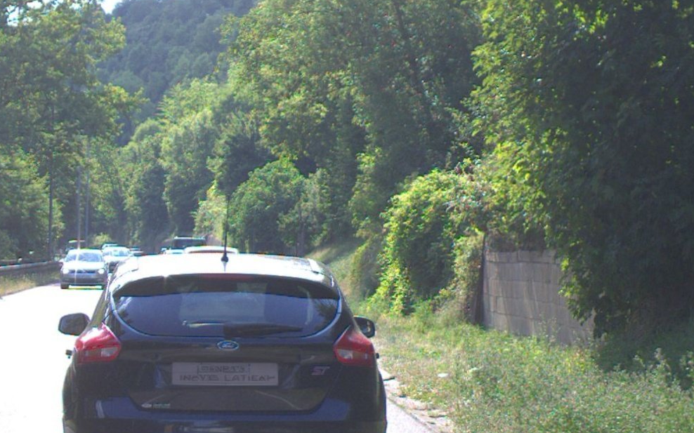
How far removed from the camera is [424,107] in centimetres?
6203

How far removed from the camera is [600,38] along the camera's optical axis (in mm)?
24353

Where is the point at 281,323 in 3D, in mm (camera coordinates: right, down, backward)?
(-341, 555, -12481)

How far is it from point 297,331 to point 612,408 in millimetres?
2903

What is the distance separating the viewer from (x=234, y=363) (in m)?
12.3

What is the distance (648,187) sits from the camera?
24.3 metres

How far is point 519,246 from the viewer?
123 ft

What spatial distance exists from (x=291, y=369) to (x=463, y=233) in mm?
31664

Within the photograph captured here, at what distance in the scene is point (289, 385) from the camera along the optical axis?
12470 mm

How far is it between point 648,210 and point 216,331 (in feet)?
41.5

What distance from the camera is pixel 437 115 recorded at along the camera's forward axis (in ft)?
203

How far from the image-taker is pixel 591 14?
25.4 metres

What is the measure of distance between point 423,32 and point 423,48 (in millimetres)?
417

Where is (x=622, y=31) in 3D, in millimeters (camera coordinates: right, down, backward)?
(3039, -2032, -26878)

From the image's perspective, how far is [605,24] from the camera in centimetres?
2687

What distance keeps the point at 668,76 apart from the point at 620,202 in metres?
1.34

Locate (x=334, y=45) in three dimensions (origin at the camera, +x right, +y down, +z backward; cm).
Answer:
(-34, -438, -6247)
